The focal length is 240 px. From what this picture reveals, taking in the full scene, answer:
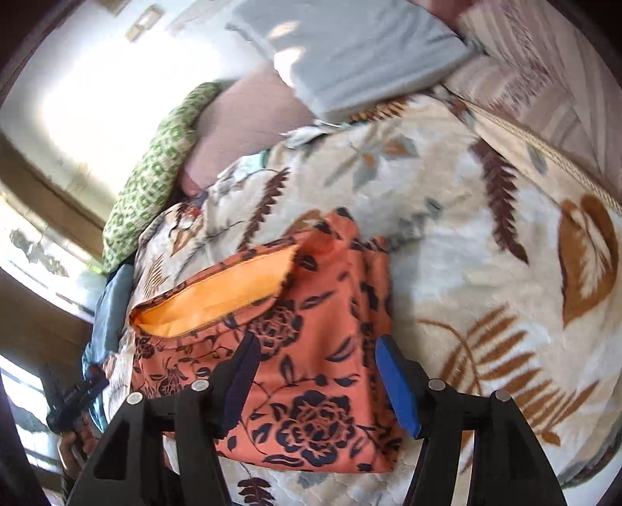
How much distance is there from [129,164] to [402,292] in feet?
4.251

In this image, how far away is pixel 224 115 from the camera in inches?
19.58

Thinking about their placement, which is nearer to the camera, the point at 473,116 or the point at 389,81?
the point at 473,116

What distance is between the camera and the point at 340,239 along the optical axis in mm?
239

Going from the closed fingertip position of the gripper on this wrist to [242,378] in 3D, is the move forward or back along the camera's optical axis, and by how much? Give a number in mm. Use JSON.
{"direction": "back", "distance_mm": 43}

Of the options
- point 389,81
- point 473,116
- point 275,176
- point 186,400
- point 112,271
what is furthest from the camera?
point 112,271

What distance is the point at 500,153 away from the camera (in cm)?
21.5

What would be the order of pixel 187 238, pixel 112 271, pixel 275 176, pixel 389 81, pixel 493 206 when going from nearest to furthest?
pixel 493 206 < pixel 389 81 < pixel 275 176 < pixel 187 238 < pixel 112 271

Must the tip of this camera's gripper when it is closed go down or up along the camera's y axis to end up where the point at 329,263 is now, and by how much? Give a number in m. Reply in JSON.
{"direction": "up", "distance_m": 0.047}

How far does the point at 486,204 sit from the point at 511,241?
5.6cm

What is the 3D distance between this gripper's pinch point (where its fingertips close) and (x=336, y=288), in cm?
9.2

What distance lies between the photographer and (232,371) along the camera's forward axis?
82 mm

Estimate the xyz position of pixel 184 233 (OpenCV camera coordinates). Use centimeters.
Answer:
(-35.3, -11.0, 56.9)

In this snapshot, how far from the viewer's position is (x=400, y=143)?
1.015 ft

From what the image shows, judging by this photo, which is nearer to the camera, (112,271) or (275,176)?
(275,176)

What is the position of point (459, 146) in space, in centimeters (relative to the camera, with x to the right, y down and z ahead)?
(20.4, -18.0, 25.6)

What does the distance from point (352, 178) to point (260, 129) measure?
12.90 inches

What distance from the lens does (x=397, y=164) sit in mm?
300

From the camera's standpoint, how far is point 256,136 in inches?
20.12

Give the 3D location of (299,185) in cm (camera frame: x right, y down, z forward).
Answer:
(-2.8, -15.5, 39.8)

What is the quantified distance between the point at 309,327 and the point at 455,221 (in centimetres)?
18.7

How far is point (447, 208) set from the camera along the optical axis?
0.762 feet

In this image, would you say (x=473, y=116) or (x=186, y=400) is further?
(x=473, y=116)

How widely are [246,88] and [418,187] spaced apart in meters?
0.521

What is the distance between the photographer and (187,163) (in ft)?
1.896

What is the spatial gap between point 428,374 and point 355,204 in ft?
0.758

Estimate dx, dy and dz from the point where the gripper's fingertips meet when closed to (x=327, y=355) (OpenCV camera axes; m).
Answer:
(0.009, 0.032, 0.064)
